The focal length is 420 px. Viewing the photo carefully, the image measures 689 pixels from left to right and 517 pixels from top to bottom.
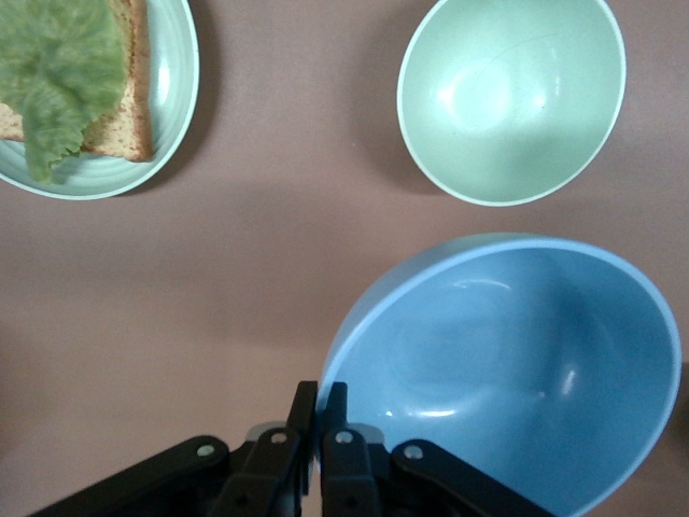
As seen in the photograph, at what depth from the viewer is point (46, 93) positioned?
0.266 meters

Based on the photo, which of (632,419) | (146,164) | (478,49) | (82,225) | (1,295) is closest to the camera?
(632,419)

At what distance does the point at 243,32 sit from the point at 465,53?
0.154 meters

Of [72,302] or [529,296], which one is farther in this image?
[72,302]

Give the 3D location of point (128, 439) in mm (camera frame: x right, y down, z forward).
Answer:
(-217, 175, 409)

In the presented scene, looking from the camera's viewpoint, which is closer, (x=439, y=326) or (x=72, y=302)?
(x=439, y=326)

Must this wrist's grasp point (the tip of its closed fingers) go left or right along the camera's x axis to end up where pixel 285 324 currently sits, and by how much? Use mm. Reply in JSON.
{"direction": "left", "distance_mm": 44}

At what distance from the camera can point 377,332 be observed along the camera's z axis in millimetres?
180

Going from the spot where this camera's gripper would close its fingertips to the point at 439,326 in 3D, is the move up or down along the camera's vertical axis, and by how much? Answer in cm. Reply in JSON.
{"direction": "up", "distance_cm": 3.4}

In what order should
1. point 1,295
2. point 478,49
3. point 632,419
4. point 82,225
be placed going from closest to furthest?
point 632,419
point 478,49
point 82,225
point 1,295

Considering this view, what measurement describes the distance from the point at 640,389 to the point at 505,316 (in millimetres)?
55

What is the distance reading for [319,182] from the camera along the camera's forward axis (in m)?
0.323

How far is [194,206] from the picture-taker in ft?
1.088

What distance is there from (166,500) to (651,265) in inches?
15.03

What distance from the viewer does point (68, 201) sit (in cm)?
33.3

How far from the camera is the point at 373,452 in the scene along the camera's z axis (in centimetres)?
12.0

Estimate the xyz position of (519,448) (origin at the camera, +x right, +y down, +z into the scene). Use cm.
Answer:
(7.6, 8.3, 18.4)

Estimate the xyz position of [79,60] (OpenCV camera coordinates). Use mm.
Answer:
(-173, -130, 266)

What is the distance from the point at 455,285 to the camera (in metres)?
0.178

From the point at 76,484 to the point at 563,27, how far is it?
0.586m

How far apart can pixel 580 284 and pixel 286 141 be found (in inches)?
9.02

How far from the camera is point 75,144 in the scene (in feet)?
0.910

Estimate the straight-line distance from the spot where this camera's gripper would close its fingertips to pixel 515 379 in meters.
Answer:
0.092

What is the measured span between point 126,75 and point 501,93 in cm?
25.7

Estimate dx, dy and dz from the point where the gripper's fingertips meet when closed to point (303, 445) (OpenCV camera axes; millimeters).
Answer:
(-3, -7, -39)

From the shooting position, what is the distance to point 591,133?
26.2 centimetres

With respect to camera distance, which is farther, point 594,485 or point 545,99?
point 545,99
